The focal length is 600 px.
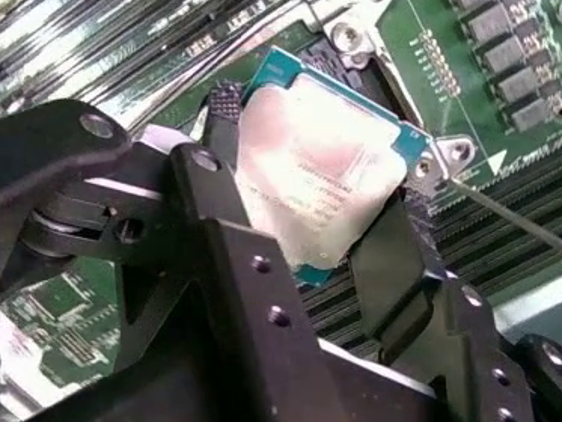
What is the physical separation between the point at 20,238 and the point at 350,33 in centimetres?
10.3

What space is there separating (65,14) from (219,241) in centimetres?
10.2

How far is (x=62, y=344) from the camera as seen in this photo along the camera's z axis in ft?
0.70

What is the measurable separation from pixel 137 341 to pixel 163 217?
2.1cm

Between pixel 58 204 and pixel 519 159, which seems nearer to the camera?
pixel 58 204

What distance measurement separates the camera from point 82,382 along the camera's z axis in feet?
0.73

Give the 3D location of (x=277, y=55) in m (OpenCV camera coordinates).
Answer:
(-0.001, -0.035, 0.135)

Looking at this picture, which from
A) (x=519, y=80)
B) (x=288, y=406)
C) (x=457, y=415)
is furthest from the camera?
(x=519, y=80)

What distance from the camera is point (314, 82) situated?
0.450 feet

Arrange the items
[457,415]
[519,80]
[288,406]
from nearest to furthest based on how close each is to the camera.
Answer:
[288,406] < [457,415] < [519,80]

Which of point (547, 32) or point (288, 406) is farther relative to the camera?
point (547, 32)

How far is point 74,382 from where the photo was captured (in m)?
0.22

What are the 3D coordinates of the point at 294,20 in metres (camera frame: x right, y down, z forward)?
(0.004, -0.052, 0.163)

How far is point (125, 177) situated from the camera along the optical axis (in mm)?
103

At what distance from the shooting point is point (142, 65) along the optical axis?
0.17m

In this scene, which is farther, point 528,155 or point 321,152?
point 528,155

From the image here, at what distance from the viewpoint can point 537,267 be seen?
0.21 meters

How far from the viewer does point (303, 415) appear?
6.5cm

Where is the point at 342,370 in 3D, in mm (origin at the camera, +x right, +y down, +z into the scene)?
(9, 23, 86)

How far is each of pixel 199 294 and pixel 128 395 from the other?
0.02 m

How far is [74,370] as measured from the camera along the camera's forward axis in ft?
0.72

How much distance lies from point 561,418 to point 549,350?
0.02m
